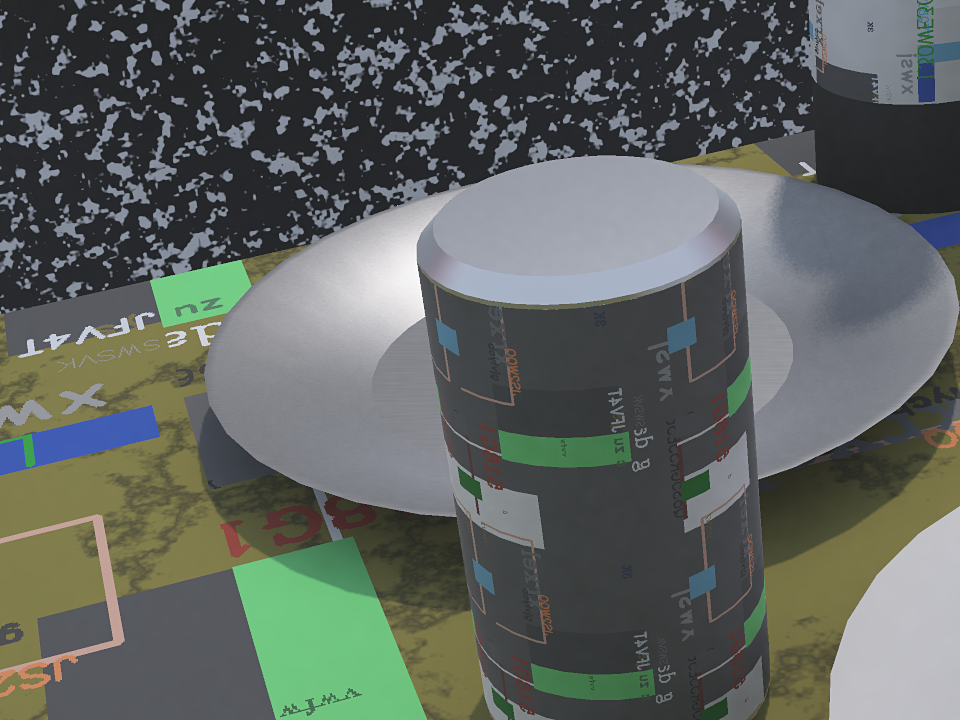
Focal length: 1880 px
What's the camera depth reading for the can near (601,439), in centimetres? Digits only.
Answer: 37
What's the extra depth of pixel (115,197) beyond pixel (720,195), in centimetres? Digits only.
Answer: 57
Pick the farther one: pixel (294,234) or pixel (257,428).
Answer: pixel (294,234)
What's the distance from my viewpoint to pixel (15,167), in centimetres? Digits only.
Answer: 93
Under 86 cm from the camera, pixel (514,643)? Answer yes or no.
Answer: yes
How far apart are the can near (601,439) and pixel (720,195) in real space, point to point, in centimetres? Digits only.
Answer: 6
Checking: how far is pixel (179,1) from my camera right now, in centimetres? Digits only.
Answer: 92
